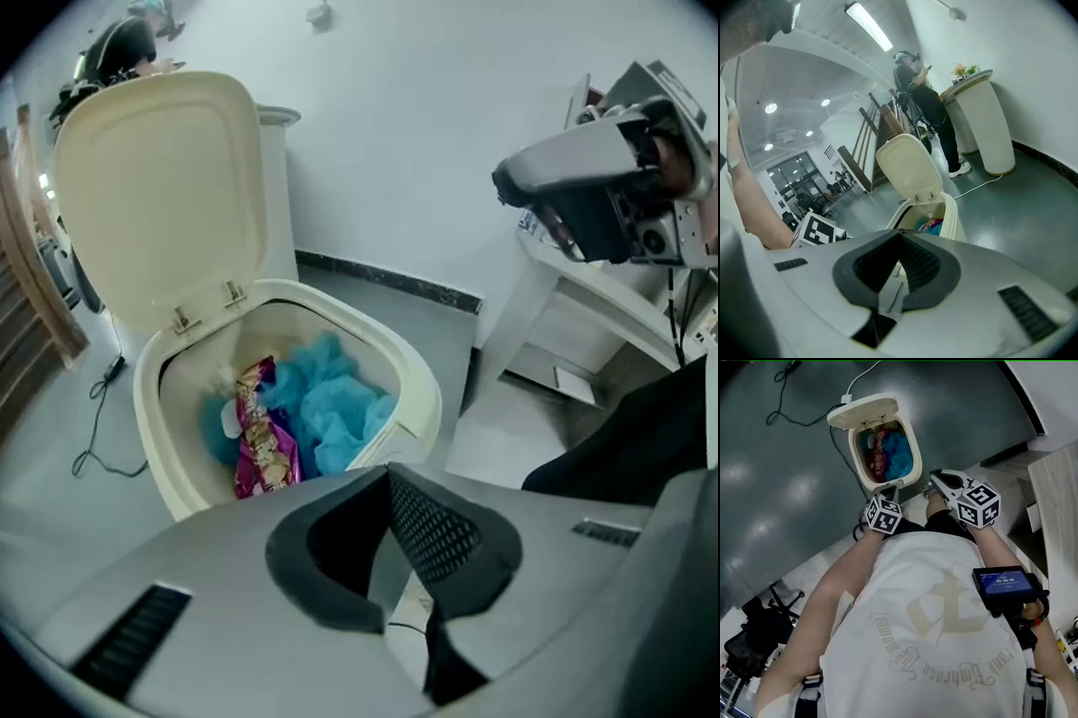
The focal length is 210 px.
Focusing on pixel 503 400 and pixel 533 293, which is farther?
pixel 503 400

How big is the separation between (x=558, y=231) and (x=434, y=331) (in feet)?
2.689

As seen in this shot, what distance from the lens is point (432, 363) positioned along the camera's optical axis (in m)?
0.776

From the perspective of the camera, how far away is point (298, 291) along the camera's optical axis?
255mm

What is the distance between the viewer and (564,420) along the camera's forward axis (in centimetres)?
85.3

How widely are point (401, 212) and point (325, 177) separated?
1.462 feet

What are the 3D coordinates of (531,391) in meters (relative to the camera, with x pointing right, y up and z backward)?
(1.003, -0.198, -0.987)

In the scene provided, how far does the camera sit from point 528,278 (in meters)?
0.621

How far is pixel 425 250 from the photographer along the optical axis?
906 mm

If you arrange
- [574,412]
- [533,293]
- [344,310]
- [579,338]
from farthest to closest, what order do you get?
[574,412] > [579,338] > [533,293] > [344,310]

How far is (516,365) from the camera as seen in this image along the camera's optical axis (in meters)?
0.749

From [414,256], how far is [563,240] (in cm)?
95.3

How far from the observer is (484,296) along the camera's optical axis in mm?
899

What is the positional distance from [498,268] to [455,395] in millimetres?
618

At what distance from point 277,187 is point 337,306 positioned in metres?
0.855

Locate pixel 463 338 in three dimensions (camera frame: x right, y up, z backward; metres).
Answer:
(0.463, 0.092, -0.867)

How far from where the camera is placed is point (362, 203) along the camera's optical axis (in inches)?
35.16

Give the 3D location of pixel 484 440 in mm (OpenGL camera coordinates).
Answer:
(576, -390, -845)

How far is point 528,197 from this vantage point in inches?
2.95

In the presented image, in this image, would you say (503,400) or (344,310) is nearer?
(344,310)

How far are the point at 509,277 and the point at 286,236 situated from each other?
103.4cm

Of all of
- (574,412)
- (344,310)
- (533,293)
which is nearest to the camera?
(344,310)

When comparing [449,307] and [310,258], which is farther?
[310,258]
